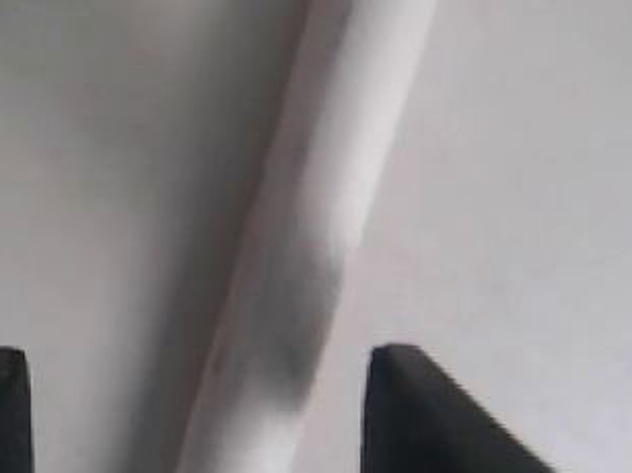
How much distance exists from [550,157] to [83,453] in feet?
0.254

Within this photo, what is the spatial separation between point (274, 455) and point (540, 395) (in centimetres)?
3.9

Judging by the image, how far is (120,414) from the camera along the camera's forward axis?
14.5 cm

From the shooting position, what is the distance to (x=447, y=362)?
0.151 metres

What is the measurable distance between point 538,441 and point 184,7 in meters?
0.082

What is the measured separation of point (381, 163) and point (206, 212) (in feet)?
0.081

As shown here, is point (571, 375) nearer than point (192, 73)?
No

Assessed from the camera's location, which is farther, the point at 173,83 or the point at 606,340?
the point at 606,340

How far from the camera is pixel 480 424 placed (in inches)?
3.96

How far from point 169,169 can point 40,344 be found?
0.031 m

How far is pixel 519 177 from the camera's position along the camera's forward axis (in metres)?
0.145

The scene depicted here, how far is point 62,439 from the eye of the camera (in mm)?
144

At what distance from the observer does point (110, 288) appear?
0.139 m

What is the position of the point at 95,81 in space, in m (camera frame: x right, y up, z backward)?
(-0.029, 0.020, -0.130)

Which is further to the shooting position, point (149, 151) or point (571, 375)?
point (571, 375)

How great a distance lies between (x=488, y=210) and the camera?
145mm

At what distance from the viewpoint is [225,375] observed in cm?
14.5

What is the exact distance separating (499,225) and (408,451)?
2.03 inches

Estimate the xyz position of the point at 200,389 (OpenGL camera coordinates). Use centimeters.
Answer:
(-1.6, -2.2, -14.6)

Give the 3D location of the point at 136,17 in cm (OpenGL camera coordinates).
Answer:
(-2.3, 2.8, -12.8)

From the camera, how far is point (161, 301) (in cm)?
14.1
